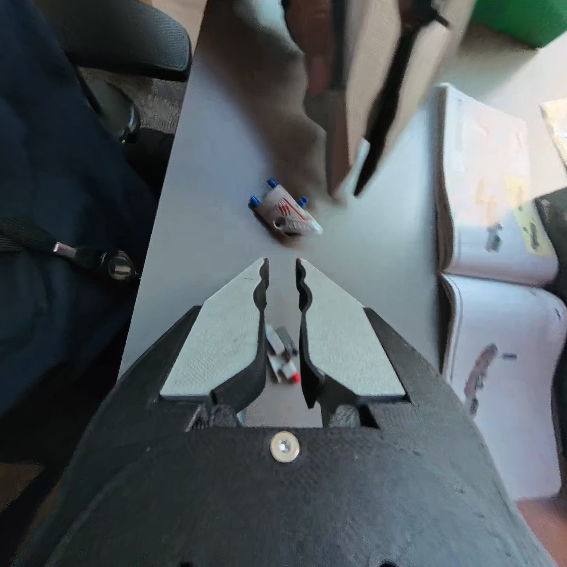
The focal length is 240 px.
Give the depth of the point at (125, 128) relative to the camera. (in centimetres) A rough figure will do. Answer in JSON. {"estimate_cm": 86}
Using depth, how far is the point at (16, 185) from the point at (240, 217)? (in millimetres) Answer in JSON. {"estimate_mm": 136}
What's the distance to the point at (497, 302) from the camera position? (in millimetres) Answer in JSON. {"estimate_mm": 210}
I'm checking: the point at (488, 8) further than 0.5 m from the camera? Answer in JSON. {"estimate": false}
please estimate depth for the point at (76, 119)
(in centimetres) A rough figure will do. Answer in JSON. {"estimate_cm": 19}
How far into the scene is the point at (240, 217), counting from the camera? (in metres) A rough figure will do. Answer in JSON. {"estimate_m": 0.18}
